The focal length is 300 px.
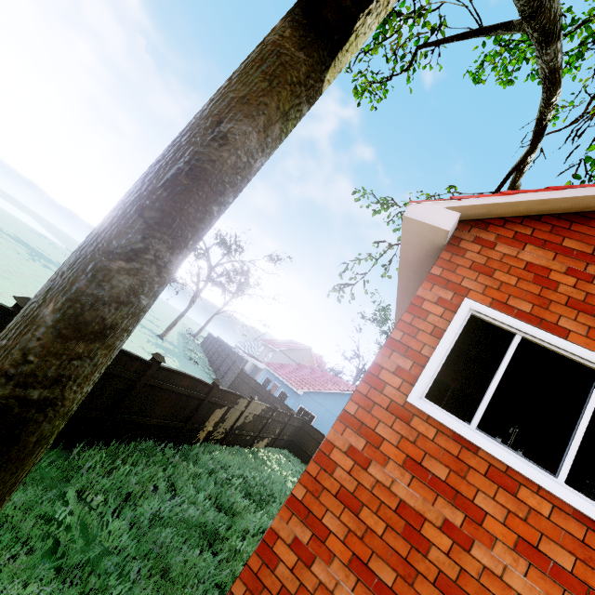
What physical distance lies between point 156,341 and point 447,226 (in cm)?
2605

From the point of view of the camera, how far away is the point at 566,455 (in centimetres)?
269

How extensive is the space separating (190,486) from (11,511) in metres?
4.08

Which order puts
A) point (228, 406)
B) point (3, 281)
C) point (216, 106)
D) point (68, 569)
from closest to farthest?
1. point (216, 106)
2. point (68, 569)
3. point (228, 406)
4. point (3, 281)

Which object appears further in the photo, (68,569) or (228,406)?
(228,406)

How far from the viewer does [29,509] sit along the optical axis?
4527mm

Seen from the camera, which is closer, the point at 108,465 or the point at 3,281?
the point at 108,465

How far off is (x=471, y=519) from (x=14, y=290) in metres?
17.6

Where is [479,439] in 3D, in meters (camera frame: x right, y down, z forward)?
(1.75, 1.36, 2.86)

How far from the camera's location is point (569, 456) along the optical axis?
2.67 m

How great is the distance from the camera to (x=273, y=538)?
295 cm

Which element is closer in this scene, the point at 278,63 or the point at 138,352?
the point at 278,63

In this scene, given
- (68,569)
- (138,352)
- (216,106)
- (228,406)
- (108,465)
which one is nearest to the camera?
(216,106)

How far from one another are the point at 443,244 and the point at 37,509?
7.00 m

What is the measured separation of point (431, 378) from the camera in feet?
10.6

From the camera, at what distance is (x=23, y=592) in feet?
11.7

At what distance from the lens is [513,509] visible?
260cm

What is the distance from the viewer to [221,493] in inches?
345

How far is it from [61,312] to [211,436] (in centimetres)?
1100

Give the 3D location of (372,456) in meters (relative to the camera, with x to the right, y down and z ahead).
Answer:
(0.77, 1.62, 3.05)

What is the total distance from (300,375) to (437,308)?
2663 centimetres

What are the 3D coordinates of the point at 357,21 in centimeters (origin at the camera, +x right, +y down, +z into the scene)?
(44, -202, 218)

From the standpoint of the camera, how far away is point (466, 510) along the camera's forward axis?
2676 millimetres
